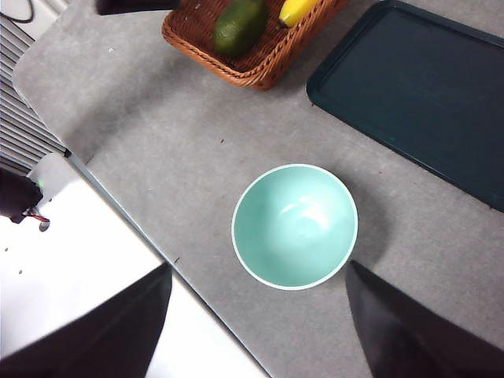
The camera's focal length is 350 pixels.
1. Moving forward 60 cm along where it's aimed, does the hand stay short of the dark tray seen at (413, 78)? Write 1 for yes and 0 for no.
0
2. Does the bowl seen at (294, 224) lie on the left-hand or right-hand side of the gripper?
right
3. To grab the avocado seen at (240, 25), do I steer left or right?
left
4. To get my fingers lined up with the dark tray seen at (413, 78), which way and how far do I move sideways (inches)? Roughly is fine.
right: 7 in
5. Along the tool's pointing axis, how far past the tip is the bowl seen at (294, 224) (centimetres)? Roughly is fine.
24 cm
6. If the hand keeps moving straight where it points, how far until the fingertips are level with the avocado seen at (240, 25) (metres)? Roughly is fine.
0.40 m
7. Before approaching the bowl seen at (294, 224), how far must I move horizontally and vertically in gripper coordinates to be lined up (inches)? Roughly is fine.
right: 2 in, down: 4 in
